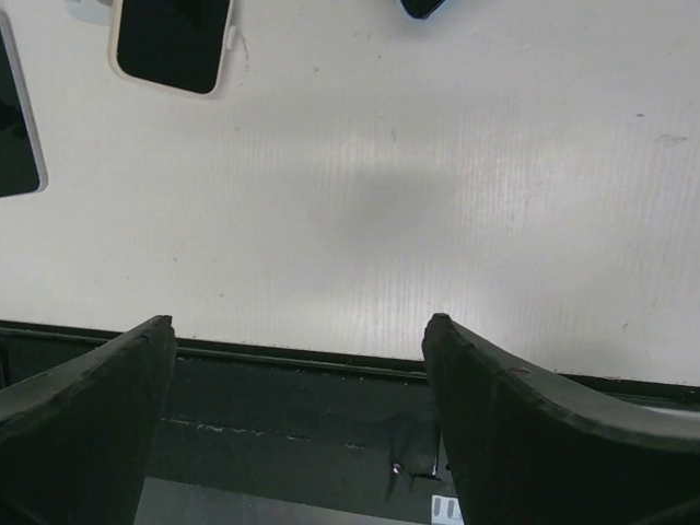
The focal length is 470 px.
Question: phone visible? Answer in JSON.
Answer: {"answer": true}

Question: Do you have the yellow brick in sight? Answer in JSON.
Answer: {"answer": false}

